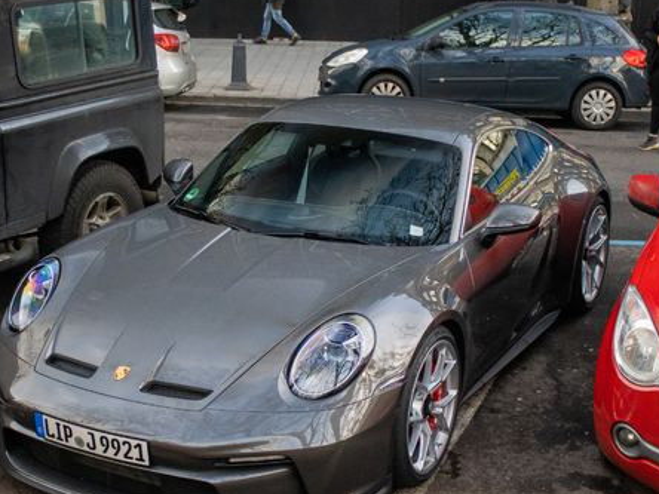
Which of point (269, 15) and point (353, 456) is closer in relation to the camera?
point (353, 456)

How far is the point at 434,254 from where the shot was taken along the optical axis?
4339 millimetres

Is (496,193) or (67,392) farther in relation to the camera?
(496,193)

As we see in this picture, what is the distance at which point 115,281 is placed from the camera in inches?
163

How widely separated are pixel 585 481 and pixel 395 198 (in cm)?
156

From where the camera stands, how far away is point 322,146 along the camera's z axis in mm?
4932

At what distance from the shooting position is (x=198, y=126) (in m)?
12.2

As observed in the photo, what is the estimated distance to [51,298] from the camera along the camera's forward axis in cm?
409

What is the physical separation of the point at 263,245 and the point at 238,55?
35.9 feet

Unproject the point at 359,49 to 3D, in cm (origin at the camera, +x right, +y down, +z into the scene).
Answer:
(41, -266, 1301)

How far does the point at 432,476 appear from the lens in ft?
13.7

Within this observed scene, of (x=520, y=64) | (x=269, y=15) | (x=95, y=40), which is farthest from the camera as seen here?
(x=269, y=15)

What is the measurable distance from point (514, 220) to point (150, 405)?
77.5 inches

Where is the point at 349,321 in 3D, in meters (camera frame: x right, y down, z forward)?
(0.08, 0.29, 3.78)

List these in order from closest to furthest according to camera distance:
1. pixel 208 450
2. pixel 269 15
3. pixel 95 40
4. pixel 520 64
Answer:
pixel 208 450, pixel 95 40, pixel 520 64, pixel 269 15

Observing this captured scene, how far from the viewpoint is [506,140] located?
5341 mm

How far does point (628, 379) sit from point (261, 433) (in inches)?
58.2

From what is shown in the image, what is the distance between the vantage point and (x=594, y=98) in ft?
42.2

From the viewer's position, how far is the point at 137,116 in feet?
22.1

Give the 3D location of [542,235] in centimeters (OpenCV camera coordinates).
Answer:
(117, -6, 527)

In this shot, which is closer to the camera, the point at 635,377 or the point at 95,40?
the point at 635,377

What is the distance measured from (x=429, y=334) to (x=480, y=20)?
9.81 metres

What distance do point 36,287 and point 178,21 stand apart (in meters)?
10.5
